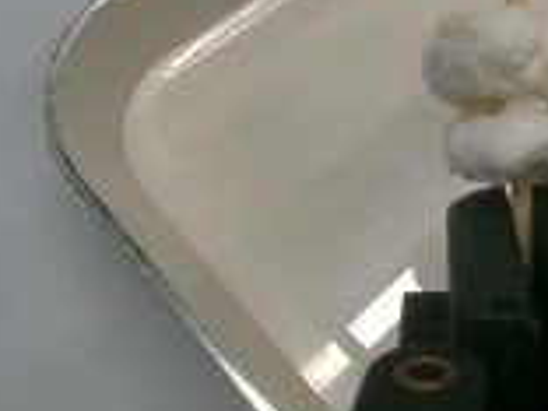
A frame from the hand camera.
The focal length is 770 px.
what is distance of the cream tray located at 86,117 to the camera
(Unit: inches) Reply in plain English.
Along the camera's viewing axis, the cream tray located at 86,117 is 6 in out.

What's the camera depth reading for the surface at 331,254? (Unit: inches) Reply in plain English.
The distance between the lens and the surface at 331,254 is 6 in.

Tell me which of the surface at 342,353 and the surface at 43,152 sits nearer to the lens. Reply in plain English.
Of the surface at 342,353 and the surface at 43,152, the lower depth value goes to the surface at 342,353.

